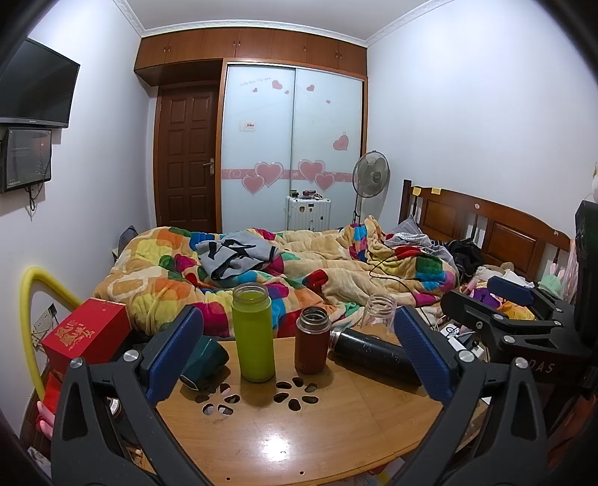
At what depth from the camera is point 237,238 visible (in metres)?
1.070

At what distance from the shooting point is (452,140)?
1.228 m

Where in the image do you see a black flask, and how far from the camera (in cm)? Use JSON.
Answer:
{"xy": [373, 356], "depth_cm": 36.8}

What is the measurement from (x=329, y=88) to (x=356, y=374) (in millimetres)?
2545

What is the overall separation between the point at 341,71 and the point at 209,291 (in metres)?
2.531

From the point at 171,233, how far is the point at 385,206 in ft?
6.122

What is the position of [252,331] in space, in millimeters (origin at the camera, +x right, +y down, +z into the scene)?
(-70, 135, 323)

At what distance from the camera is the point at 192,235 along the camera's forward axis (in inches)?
45.17

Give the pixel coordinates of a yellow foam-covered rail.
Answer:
[27, 318]

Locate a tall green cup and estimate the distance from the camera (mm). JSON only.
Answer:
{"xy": [253, 332], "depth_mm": 323}

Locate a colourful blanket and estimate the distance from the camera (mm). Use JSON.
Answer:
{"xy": [299, 269], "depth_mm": 948}

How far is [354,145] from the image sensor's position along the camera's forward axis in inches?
92.23

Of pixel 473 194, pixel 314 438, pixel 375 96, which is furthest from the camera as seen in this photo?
pixel 375 96

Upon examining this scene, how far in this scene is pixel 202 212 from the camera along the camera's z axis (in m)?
2.766

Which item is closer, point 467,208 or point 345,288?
point 345,288

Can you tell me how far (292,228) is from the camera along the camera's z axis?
1.996 meters

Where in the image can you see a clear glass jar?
(378, 318)

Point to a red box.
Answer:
(87, 332)

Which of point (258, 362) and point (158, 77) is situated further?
point (158, 77)

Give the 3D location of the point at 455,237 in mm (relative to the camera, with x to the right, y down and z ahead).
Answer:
(1038, -26, 1279)

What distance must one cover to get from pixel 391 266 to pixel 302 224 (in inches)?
44.96

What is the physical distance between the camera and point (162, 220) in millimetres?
2664

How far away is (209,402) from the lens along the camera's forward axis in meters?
0.296
